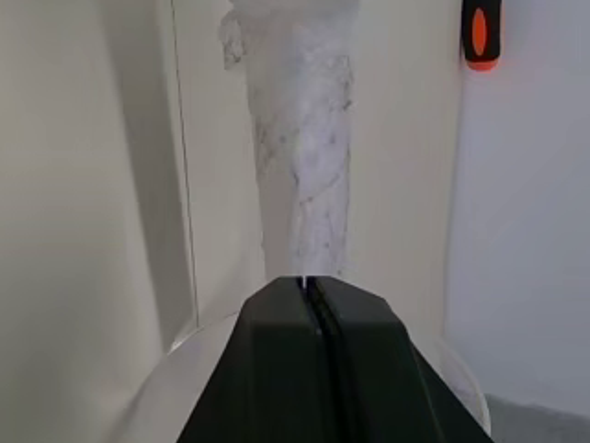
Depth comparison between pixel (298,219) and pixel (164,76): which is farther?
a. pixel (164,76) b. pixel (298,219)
a
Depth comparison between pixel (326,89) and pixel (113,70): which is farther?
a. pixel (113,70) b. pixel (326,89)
a
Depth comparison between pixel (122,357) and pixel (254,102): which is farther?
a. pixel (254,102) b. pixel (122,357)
b
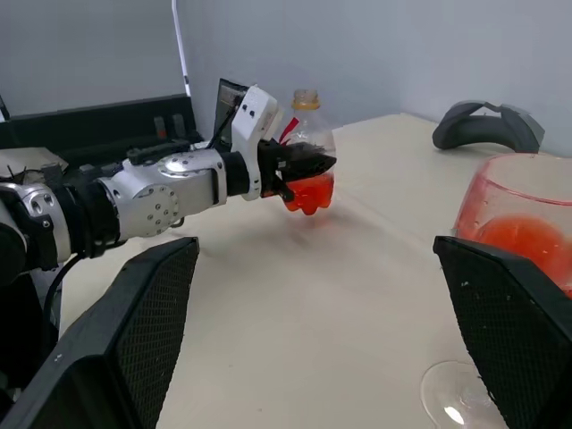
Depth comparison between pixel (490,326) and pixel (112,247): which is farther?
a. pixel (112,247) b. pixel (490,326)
a
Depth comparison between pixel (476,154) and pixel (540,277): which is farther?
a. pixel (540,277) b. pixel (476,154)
b
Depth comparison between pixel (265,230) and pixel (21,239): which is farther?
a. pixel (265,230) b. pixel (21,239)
a
